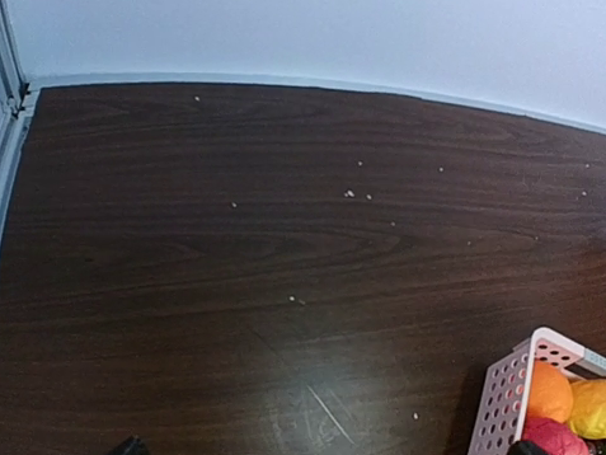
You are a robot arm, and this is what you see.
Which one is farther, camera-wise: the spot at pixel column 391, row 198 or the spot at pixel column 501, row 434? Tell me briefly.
The spot at pixel column 391, row 198 is the more distant one.
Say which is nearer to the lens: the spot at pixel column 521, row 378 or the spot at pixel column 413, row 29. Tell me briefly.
Closer: the spot at pixel column 521, row 378
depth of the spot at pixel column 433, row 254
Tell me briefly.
The camera is 17.3 inches from the spot at pixel column 433, row 254.
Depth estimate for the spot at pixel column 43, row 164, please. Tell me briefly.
It's about 15.4 inches away.
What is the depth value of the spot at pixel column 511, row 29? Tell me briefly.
20.6 inches from the camera.
